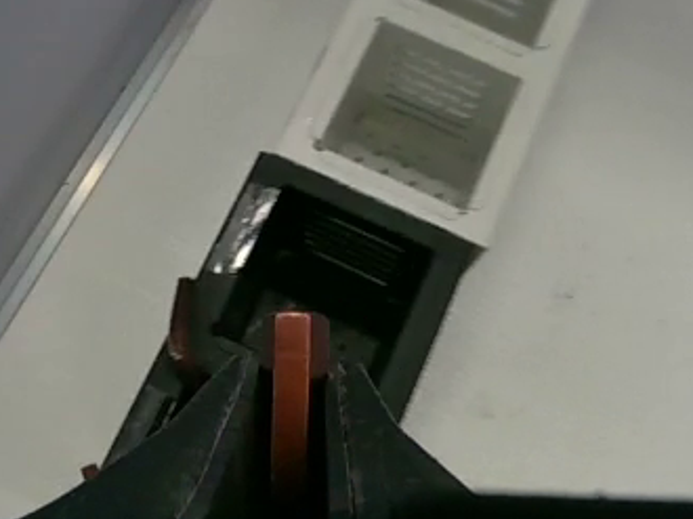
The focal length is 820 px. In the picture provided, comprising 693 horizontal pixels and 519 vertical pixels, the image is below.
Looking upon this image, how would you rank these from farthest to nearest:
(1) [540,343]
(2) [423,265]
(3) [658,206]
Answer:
(3) [658,206] → (1) [540,343] → (2) [423,265]

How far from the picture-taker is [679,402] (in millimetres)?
493

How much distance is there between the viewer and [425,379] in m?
0.483

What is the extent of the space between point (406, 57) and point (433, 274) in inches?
4.82

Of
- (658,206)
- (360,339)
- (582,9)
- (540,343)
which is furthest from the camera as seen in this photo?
(658,206)

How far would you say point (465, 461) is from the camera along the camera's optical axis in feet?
1.547

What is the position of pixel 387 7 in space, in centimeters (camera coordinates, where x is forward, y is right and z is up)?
(40.0, 2.0, 12.1)

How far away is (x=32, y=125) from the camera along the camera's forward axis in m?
0.465

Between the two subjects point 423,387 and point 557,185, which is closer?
point 423,387

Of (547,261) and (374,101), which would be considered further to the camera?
(547,261)

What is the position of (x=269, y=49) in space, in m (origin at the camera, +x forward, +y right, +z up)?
(0.533, -0.050, 0.135)

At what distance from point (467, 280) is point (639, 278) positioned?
0.109m

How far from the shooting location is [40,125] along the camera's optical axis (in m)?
0.473

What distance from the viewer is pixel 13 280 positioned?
489 mm

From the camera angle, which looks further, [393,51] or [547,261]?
[547,261]

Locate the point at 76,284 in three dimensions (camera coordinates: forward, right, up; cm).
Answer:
(47.9, -15.9, -1.5)

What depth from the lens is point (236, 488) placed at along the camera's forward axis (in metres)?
0.100

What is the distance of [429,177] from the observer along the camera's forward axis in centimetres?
49.2

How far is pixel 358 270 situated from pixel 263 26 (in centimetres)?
19.2

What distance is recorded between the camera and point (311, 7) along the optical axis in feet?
1.785

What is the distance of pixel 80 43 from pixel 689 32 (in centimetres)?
39.9

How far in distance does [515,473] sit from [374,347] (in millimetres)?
112

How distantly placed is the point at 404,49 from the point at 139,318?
21.4 cm
